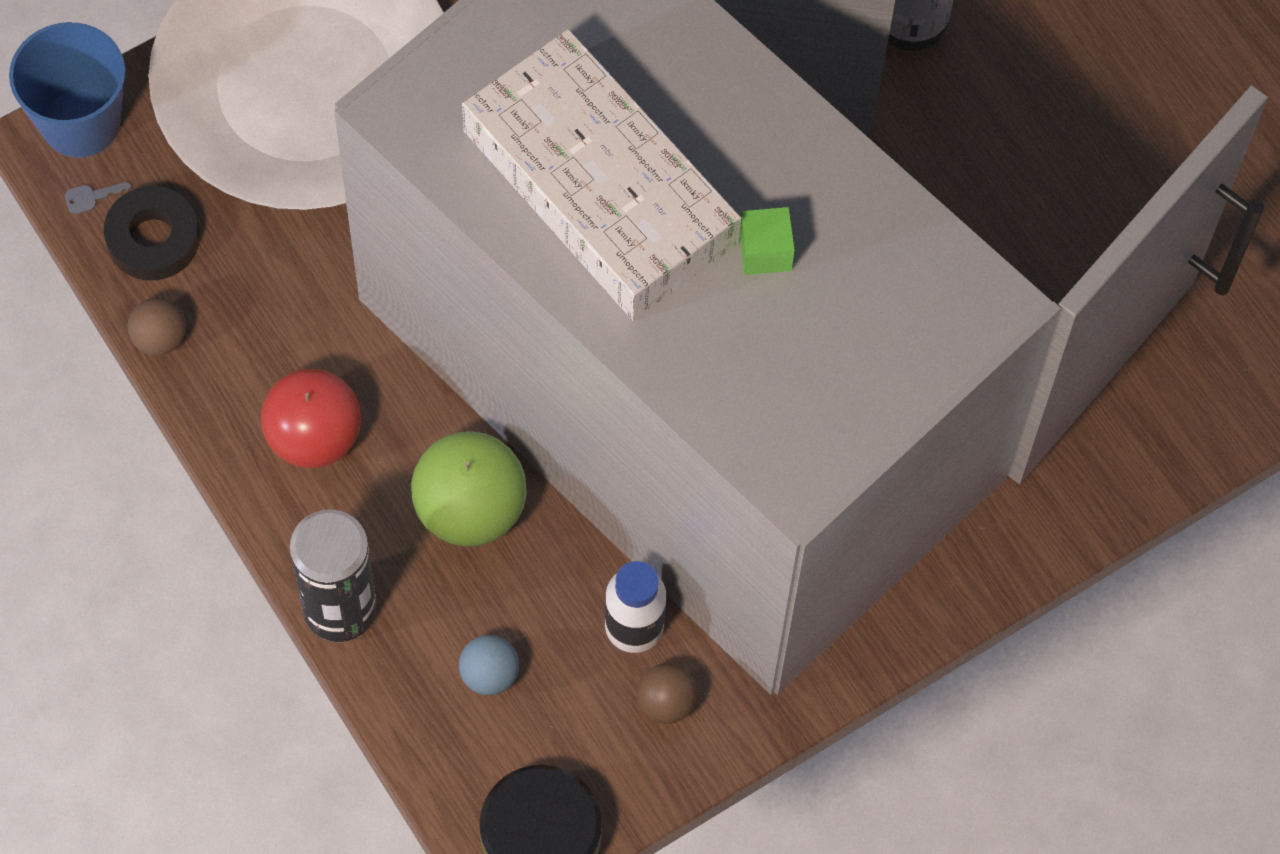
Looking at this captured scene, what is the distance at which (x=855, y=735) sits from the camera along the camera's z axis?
126.31 inches

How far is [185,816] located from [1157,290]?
1172mm

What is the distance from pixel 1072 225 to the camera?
2.58m

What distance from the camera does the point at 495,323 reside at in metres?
2.32

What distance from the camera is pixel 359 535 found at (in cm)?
232.8

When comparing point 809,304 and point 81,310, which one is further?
point 81,310

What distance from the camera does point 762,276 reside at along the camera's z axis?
2.23 metres

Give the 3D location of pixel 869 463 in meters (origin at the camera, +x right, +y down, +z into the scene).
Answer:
(0.147, 0.023, 2.178)

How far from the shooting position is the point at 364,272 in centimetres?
248.3

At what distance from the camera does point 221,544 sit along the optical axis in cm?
327.0

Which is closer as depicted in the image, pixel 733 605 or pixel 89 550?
pixel 733 605

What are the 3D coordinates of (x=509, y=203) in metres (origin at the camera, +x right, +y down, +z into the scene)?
(-0.086, -0.148, 2.244)

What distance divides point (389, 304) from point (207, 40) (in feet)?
0.94

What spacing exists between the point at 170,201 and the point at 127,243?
4.6 centimetres

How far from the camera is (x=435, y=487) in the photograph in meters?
2.41

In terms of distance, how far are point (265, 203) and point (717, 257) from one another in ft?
1.52

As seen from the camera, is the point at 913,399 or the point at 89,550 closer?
the point at 913,399
